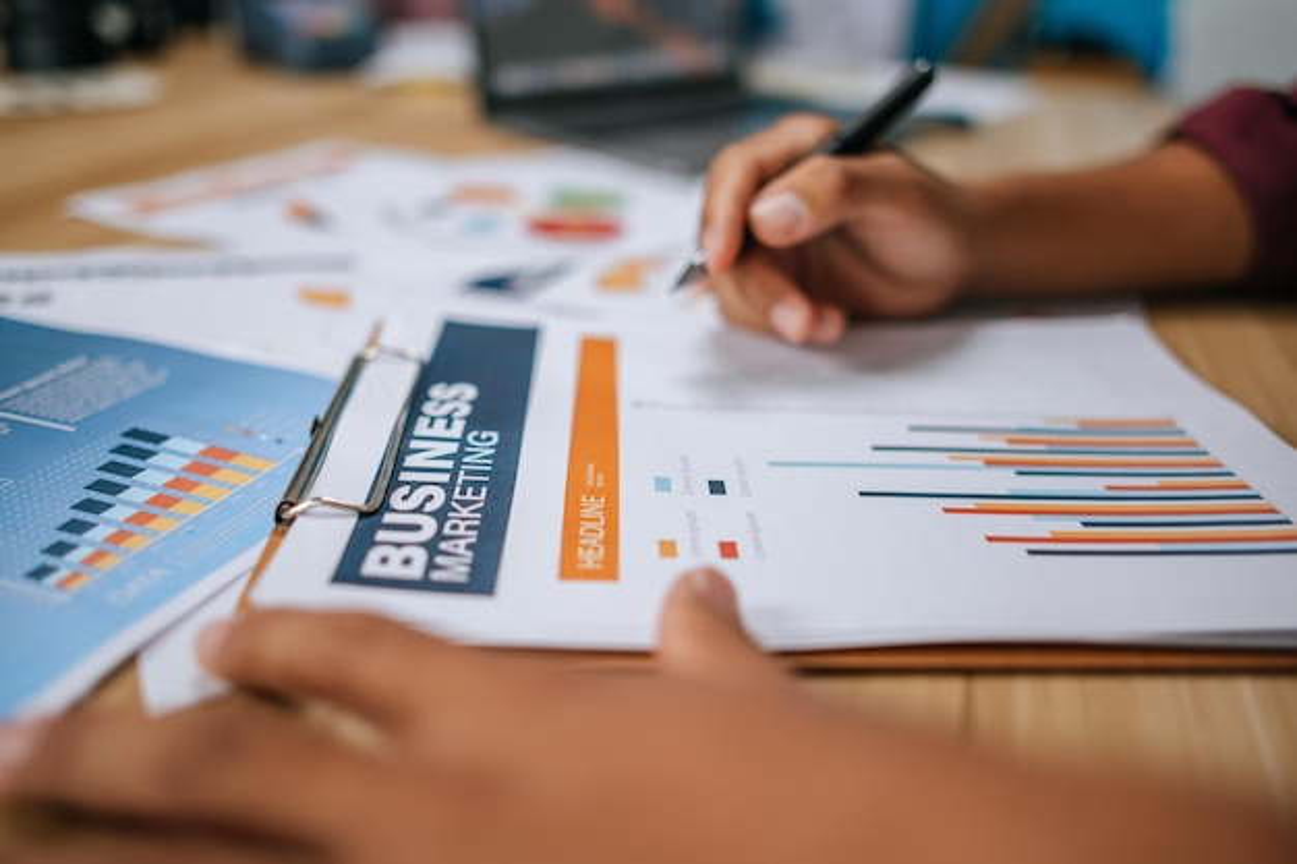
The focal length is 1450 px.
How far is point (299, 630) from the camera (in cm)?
33.1
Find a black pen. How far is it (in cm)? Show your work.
Pixel: (850, 137)
Opposite edges: (672, 289), (935, 69)
Size in the image = sqrt((935 - 672)**2 + (289 - 69)**2) = 343 px
Real size ~ 12.0 cm
Depth = focal length * real size / size in the image = 1450 * 12.0 / 343 = 50.7 cm
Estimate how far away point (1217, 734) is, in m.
0.34
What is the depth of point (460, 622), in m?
0.35
